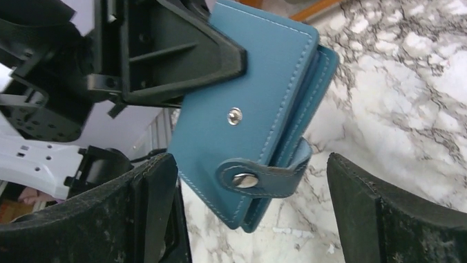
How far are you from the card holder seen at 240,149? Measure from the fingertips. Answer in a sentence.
The straight-line distance between the gripper tips and the card holder seen at 240,149 is 0.3 inches.

